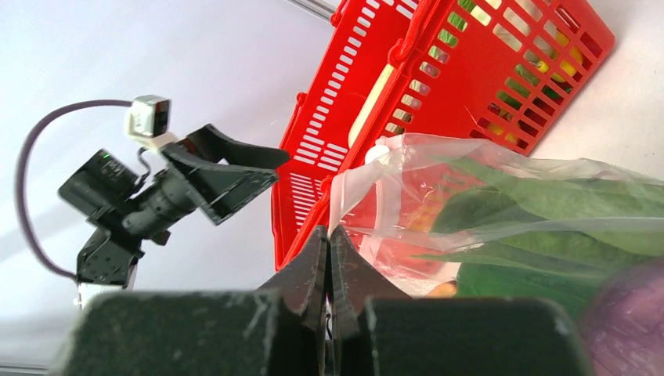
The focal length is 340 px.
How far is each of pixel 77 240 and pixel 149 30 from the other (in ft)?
1.70

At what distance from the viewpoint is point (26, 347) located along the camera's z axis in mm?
808

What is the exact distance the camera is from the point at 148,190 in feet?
1.31

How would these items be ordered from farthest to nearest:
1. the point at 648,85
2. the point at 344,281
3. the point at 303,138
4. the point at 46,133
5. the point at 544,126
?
the point at 46,133, the point at 303,138, the point at 544,126, the point at 648,85, the point at 344,281

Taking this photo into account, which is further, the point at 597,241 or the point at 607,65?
the point at 607,65

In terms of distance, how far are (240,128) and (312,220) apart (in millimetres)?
567

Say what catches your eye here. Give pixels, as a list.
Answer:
- pinkish zipper [342,192]

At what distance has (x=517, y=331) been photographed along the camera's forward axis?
0.03 m

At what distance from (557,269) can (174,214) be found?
0.38 meters

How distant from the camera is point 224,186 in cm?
35.7

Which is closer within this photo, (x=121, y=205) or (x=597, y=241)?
(x=597, y=241)

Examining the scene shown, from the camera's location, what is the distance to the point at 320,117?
2.080 ft

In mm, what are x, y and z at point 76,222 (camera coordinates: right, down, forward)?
(-602, 74, 787)

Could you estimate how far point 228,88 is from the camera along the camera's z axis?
836 mm

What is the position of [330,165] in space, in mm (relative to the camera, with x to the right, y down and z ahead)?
(-5, -50, 673)

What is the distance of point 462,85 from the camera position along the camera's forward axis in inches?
13.22

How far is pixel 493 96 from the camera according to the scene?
35.4cm

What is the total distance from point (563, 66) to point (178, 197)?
45.0 centimetres
